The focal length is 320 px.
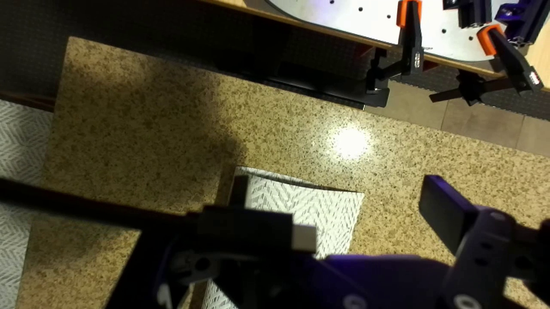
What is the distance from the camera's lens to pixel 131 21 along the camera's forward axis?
1259 millimetres

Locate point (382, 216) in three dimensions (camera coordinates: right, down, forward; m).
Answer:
(0.155, 0.090, 0.463)

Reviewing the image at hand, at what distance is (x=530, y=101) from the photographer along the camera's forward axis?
1.33m

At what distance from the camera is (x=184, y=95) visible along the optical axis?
1.421 ft

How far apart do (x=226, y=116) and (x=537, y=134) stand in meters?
1.50

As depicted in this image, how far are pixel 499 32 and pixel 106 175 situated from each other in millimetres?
564

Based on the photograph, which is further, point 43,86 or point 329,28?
point 43,86

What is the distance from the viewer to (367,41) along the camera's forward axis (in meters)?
0.43

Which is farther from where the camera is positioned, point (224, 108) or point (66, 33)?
point (66, 33)

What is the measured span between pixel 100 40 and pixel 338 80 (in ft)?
3.16

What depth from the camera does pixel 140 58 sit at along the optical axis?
426 mm

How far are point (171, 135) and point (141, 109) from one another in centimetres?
5.4

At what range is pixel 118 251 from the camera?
1.451ft

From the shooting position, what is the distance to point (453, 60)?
43.8 cm

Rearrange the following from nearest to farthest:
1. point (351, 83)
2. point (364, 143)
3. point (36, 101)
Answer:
point (364, 143) → point (36, 101) → point (351, 83)

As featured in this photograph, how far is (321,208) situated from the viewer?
405mm

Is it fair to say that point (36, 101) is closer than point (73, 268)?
No

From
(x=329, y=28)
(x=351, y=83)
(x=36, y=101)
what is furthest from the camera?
(x=351, y=83)

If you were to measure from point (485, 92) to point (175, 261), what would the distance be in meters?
0.56

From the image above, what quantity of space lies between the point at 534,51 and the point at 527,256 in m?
0.48

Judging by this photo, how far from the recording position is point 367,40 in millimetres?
430

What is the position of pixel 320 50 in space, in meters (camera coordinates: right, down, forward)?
(0.173, -0.419, 1.257)

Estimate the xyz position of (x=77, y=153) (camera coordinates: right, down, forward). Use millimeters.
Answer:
(-271, -2, 430)
